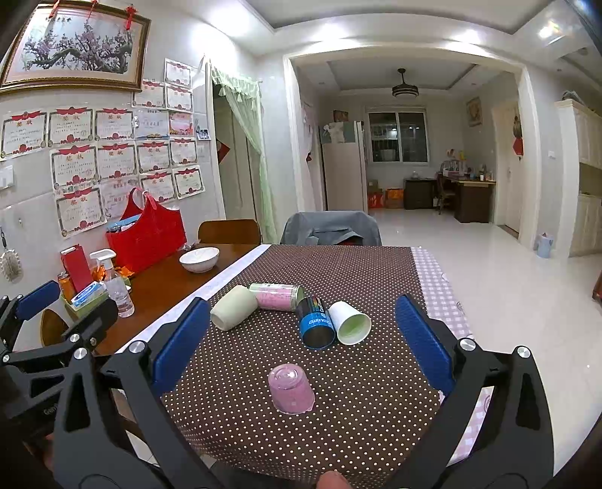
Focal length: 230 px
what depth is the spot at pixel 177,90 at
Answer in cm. 121.6 cm.
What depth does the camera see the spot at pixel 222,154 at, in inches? 98.0 in.
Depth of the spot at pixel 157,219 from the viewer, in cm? 96.6 cm.
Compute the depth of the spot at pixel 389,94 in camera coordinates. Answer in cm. 412.3 cm.
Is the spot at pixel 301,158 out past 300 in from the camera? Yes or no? No.
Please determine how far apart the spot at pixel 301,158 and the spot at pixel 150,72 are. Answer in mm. 1928 mm.
